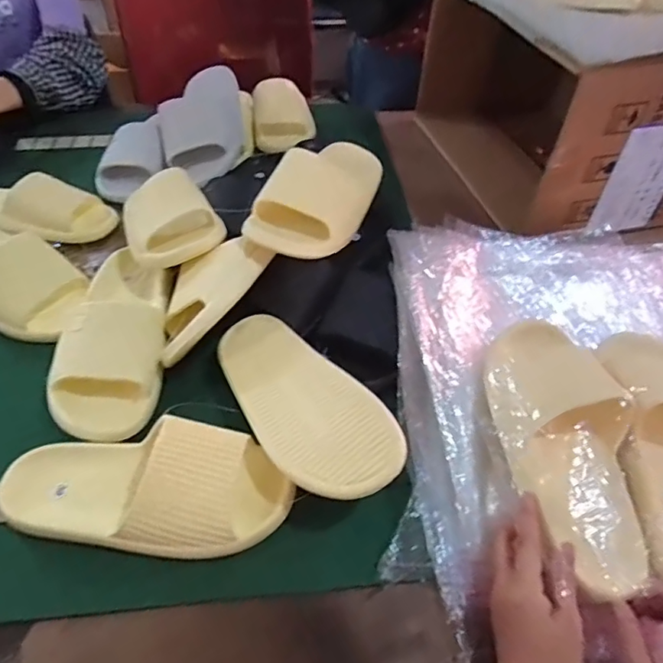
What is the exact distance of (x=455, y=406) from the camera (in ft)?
1.616

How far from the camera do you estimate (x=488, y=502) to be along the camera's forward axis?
0.459m

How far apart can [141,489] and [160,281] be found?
0.920 feet

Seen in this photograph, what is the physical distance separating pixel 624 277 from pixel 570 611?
364 millimetres

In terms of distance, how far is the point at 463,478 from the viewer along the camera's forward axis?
1.525 ft

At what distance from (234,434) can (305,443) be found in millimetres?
66

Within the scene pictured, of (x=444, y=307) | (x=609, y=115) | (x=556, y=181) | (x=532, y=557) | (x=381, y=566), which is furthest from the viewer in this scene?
(x=556, y=181)

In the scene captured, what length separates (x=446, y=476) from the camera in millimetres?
467

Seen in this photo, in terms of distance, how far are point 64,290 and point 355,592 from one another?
1.515 ft

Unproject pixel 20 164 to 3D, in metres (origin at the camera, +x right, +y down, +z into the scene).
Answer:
(-0.494, -0.265, 0.856)

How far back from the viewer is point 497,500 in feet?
1.500

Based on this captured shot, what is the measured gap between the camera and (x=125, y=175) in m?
0.774

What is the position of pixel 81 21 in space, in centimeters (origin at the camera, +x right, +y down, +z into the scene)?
(-44.6, -55.2, 96.8)

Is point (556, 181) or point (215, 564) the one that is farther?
point (556, 181)

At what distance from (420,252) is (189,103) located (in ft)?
1.470

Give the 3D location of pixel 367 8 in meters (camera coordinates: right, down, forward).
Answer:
(0.067, -0.591, 0.991)

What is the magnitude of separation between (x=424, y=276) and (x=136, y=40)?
949 mm

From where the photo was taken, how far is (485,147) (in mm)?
864

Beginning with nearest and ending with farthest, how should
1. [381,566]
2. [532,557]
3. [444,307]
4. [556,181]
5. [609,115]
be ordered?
[532,557] → [381,566] → [444,307] → [609,115] → [556,181]

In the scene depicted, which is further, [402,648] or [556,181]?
[556,181]

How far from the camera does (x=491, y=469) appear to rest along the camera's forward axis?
1.535ft

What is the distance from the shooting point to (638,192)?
2.324 ft
